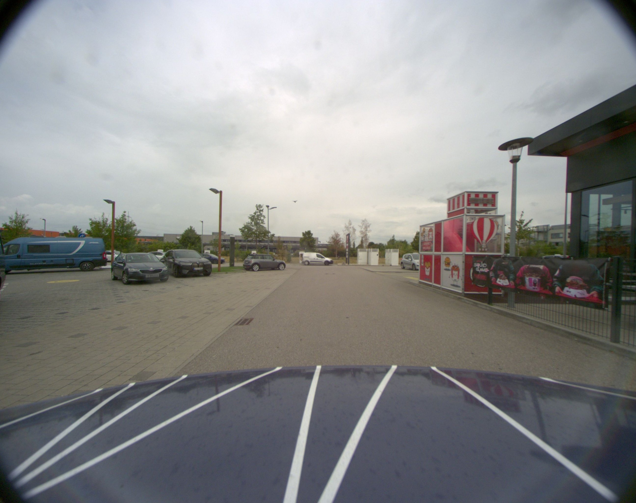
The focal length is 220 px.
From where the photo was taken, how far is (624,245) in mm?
21114

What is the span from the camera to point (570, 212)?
9844mm

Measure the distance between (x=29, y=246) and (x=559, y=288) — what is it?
2582cm

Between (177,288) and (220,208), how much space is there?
25.6 ft

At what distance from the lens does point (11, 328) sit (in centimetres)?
493

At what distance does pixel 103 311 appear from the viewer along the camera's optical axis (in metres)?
6.33

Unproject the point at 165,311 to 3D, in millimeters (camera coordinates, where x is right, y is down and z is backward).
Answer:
(-4338, 1628, -6322)

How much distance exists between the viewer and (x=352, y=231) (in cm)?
5164

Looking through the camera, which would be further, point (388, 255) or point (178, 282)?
point (388, 255)

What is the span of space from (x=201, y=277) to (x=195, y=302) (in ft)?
26.0

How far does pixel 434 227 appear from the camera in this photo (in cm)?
849

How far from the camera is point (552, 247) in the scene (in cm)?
6938

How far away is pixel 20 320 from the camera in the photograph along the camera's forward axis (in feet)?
17.9

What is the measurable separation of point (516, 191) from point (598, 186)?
7.31 meters

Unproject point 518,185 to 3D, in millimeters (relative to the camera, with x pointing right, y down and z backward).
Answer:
(4704, -1625, -5278)

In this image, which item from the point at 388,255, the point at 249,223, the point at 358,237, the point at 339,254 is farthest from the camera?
the point at 339,254

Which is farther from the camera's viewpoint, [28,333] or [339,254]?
[339,254]

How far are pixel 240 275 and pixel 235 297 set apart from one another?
25.0ft

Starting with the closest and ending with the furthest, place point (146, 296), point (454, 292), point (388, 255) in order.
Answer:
point (454, 292)
point (146, 296)
point (388, 255)

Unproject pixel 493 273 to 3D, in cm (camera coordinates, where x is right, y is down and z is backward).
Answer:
(433, 49, -556)

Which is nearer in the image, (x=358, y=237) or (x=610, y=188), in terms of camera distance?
(x=610, y=188)

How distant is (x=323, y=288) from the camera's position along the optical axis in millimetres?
10145

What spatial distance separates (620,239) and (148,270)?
1514 inches
